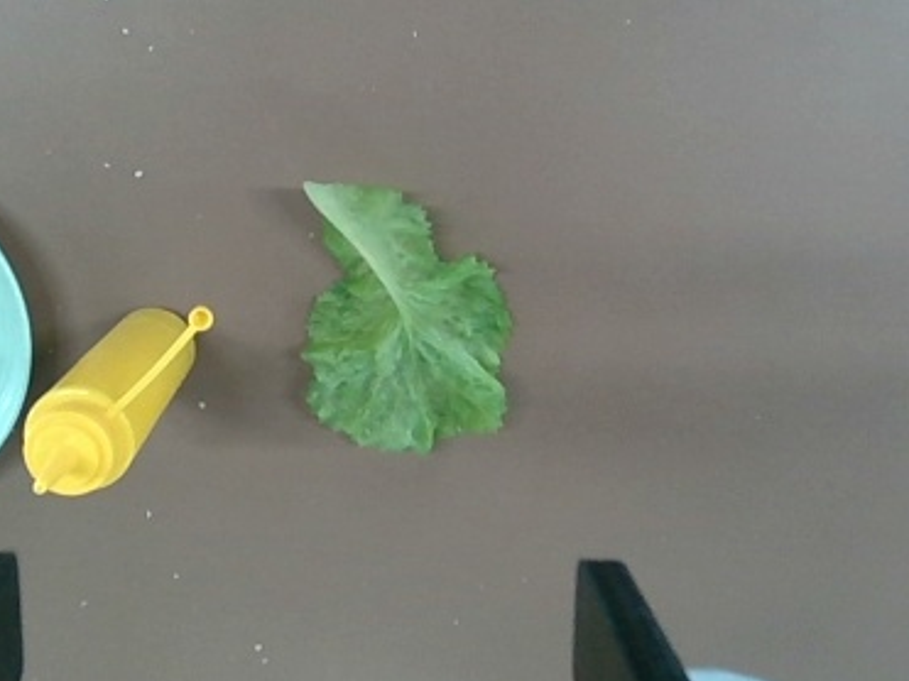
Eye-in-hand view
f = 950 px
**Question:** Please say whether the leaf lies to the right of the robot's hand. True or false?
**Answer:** True

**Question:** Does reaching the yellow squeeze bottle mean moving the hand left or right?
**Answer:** Left

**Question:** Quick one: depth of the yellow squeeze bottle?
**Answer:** 38.9 centimeters

